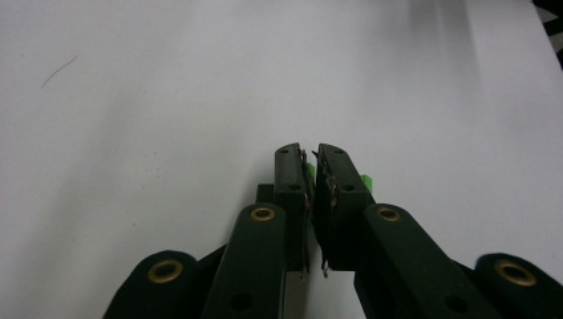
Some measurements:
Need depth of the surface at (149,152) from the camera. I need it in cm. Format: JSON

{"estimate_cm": 11.2}

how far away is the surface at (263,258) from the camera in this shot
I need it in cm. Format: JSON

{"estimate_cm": 5.6}

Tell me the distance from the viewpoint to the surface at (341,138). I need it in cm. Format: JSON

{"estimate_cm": 12.7}

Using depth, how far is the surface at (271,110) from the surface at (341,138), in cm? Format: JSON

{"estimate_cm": 3.3}

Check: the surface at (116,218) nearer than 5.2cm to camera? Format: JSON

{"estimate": false}

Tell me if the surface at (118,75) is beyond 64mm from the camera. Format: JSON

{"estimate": true}

